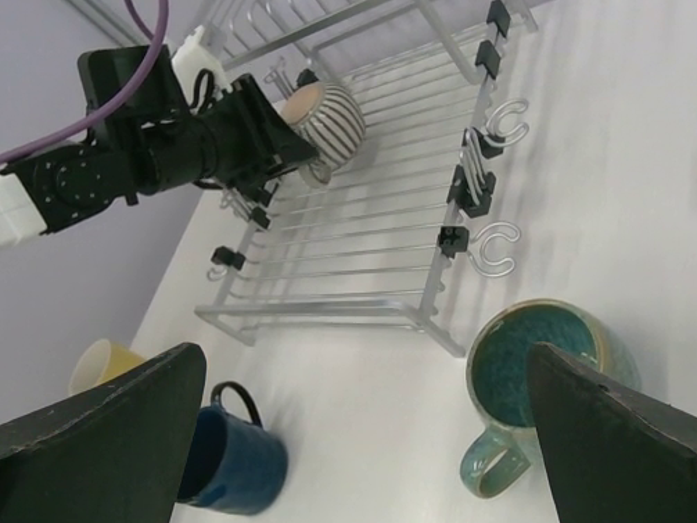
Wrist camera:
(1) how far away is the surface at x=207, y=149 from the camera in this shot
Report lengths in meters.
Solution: 0.496 meters.
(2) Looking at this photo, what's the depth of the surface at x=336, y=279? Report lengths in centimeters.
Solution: 63.5 centimeters.
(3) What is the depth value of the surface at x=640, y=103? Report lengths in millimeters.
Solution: 492 millimeters.
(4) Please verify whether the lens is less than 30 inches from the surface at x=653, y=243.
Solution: Yes.
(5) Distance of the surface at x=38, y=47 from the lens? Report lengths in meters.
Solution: 0.854 meters.
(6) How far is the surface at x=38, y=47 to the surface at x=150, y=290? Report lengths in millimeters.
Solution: 411 millimeters.
